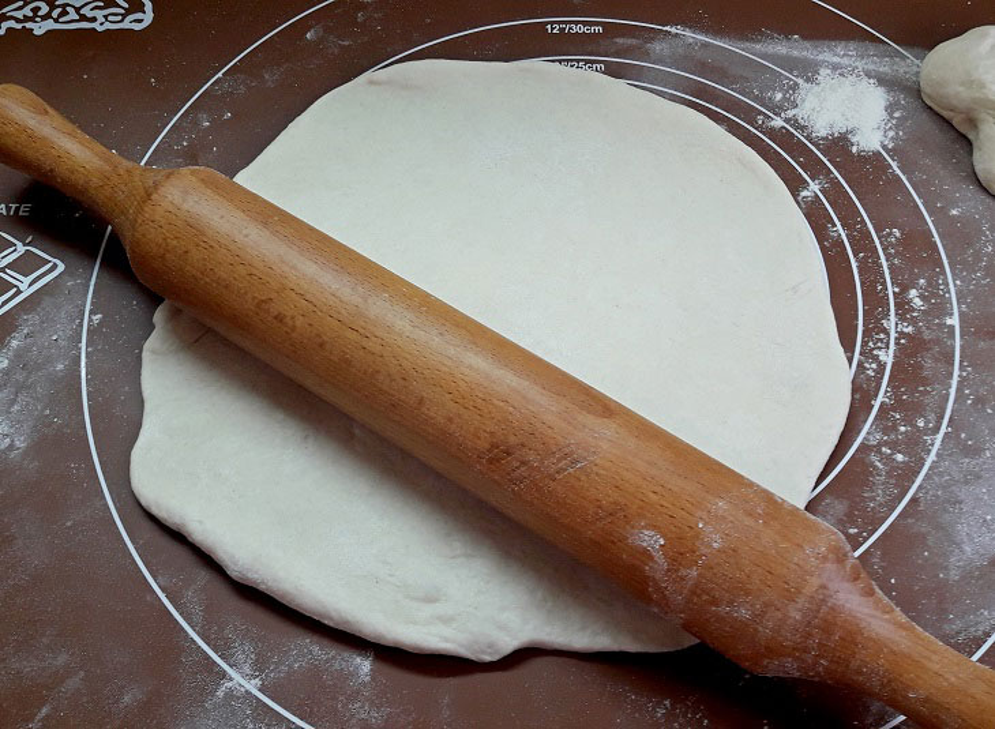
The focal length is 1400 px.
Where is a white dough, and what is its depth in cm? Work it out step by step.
Pixel: (552, 280)
Edge pixels: (192, 536), (776, 176)
Apparent span = √((776 - 192)² + (536 - 176)²) = 686 px
Real span ≈ 26.5 cm
Depth = focal length × real span / apparent span = 1400 × 26.5 / 686 = 54.1 cm
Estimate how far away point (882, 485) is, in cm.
53.3
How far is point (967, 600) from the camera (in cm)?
51.1
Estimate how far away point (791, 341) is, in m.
0.54
